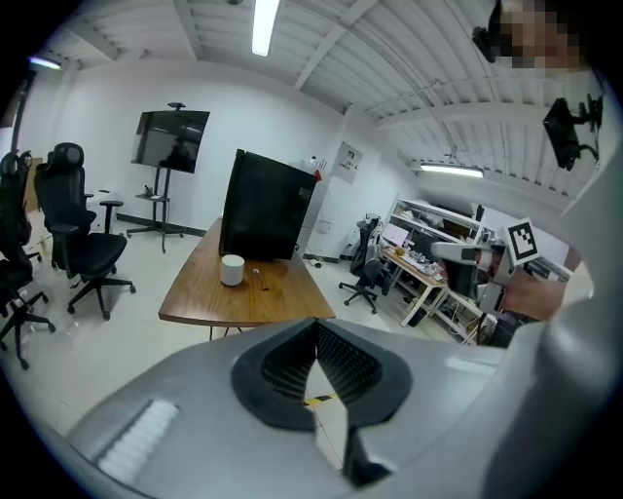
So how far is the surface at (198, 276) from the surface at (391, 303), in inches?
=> 101.8
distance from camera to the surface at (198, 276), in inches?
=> 18.4
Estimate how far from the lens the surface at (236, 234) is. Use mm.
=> 634
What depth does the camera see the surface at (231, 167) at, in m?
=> 1.832
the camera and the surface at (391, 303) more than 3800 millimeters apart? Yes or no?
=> No
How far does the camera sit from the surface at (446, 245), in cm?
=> 19.8
